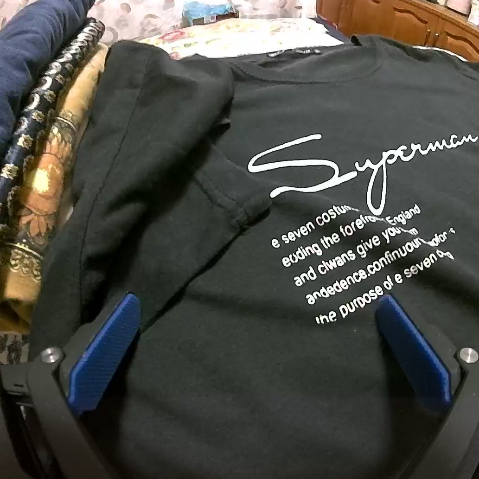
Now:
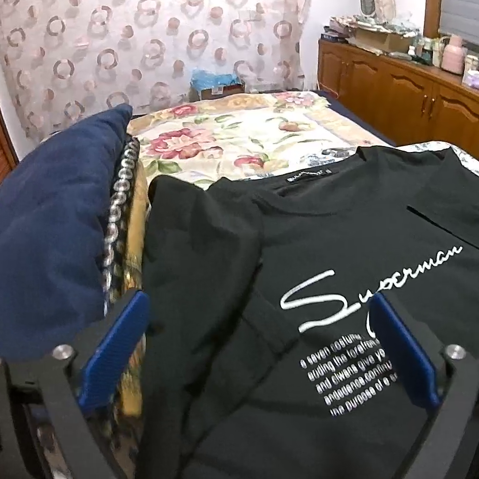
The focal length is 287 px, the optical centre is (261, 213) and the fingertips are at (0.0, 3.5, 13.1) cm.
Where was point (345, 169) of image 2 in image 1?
[338, 49]
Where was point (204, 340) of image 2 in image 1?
[126, 195]
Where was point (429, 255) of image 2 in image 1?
[441, 136]
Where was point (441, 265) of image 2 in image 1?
[455, 148]
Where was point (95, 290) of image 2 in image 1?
[5, 129]
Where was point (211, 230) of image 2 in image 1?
[164, 79]
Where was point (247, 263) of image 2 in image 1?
[206, 114]
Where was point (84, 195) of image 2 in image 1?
[18, 43]
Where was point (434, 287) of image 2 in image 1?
[450, 170]
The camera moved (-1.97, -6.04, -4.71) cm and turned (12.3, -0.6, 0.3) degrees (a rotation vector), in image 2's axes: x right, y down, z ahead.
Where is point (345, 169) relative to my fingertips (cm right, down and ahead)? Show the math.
Match in image 1: (338, 49)
Lens distortion: too large to triangulate
Estimated depth ≈ 34.4 cm
Right of the camera ≈ 10.5 cm
Down from the camera ≈ -5.5 cm
Offset = (right, down, depth) - fingertips = (10.5, -5.5, 34.4) - (0.0, 3.5, 13.1) = (10.5, -9.0, 21.3) cm
Is that point where the fingertips would close? no
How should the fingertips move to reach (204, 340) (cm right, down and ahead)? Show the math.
Match in image 1: (126, 195)
Lens distortion: too large to triangulate
Estimated depth ≈ 16.6 cm
Right of the camera ≈ -3.6 cm
Down from the camera ≈ 8.0 cm
Offset = (right, down, depth) - fingertips = (-3.6, 8.0, 16.6) - (0.0, 3.5, 13.1) = (-3.6, 4.5, 3.5) cm
Is that point where the fingertips would close? no
